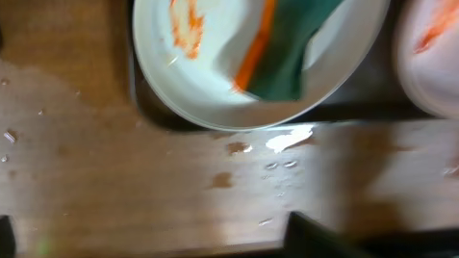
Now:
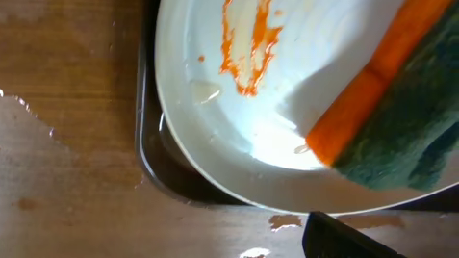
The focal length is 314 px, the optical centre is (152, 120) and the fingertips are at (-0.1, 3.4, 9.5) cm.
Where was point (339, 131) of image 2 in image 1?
[246, 71]
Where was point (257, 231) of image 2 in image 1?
[220, 158]
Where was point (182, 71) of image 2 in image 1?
[152, 48]
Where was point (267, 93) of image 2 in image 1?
[204, 56]
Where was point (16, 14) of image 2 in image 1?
[56, 25]
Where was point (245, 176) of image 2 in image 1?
[203, 110]
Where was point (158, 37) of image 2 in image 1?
[134, 28]
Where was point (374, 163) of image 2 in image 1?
[265, 83]
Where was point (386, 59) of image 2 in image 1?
[264, 27]
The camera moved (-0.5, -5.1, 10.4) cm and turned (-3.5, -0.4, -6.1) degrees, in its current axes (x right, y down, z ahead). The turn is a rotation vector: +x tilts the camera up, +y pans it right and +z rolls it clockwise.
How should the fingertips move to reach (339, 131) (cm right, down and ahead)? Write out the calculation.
Match in image 1: (246, 71)
Lens distortion: small
Corrected for the turn = (246, 71) rotated by (3.5, 0.4, 6.1) degrees = (255, 62)
Disparity in x = 255 − 339 = -84 px
Pixels from centre = 255 − 152 = 103 px
Depth = (focal length × move right − pixels from centre × move ahead) ÷ disparity = (314 × (-0.5) − 103 × 10.4) ÷ (-84) = (-157 − 1071.2) ÷ (-84) = -1228.2 ÷ (-84) = 14.6 cm
Right of the camera = (x − centre x) × depth ÷ focal length = (339 − 152) × 14.6 ÷ 314 = 8.7 cm
Down from the camera = (y − centre y) × depth ÷ focal length = (131 − 120) × 14.6 ÷ 314 = 0.5 cm
Offset = (right, down, depth) − fingertips = (8.7, 0.5, 14.6) − (-0.1, 3.4, 9.5) = (8.8, -2.9, 5.1) cm
If I closed now, would that point be between the fingertips? no
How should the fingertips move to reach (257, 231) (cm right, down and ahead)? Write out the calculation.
Match in image 1: (220, 158)
Lens distortion: small
Corrected for the turn = (220, 158) rotated by (3.5, 0.4, 6.1) degrees = (218, 146)
Disparity in y = 146 − 231 = -85 px
Pixels from centre = 146 − 120 = 26 px
Depth = (focal length × move down − pixels from centre × move ahead) ÷ disparity = (314 × (-5.1) − 26 × 10.4) ÷ (-85) = (-1601.4 − 270.4) ÷ (-85) = -1871.8 ÷ (-85) = 22.0 cm
Right of the camera = (x − centre x) × depth ÷ focal length = (257 − 152) × 22.0 ÷ 314 = 7.4 cm
Down from the camera = (y − centre y) × depth ÷ focal length = (231 − 120) × 22.0 ÷ 314 = 7.8 cm
Offset = (right, down, depth) − fingertips = (7.4, 7.8, 22.0) − (-0.1, 3.4, 9.5) = (7.5, 4.4, 12.5) cm
If I closed now, would that point be between the fingertips? no
